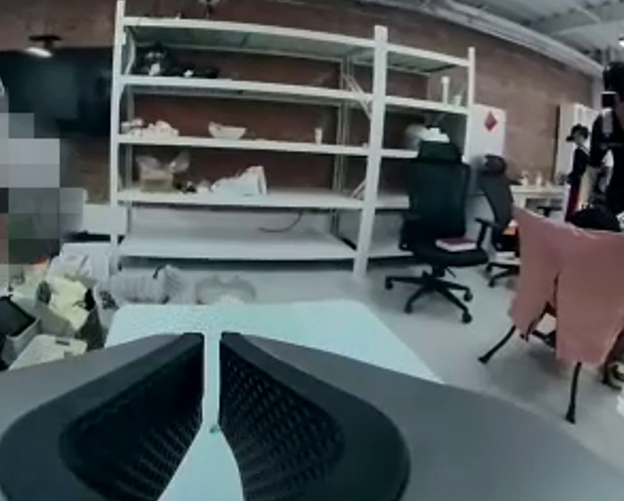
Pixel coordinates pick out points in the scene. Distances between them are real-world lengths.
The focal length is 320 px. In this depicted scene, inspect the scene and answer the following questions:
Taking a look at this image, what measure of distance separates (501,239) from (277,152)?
82.32 inches

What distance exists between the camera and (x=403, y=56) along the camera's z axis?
7.959 feet

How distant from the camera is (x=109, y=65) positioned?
169.6 cm

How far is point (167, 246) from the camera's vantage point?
2310 millimetres

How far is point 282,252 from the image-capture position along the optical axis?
2549 mm

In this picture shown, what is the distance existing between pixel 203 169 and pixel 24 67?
66.21 inches

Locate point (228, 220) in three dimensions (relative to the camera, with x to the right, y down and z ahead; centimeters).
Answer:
(-74.1, -26.0, 285.0)

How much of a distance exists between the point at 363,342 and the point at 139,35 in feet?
7.962

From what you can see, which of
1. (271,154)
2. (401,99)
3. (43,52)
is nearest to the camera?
(43,52)

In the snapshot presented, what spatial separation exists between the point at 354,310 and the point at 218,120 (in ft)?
7.266

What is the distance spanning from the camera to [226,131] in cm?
212.1

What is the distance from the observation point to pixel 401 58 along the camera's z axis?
2537mm

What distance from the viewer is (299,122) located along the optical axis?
274.6 cm

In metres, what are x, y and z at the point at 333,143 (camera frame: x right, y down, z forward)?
(0.225, -0.966, 2.922)

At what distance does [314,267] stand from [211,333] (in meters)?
2.088

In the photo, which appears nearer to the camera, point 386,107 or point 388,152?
point 388,152

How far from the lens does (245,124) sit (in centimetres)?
257.8

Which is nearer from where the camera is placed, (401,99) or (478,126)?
(401,99)

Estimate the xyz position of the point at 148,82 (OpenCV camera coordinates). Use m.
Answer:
(-1.029, -1.091, 1.702)

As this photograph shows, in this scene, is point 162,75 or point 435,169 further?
point 435,169

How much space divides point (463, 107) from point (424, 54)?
1.872ft

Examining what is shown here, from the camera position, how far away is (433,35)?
2.979m

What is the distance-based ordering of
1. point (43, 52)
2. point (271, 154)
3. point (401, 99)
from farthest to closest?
point (271, 154) > point (401, 99) > point (43, 52)
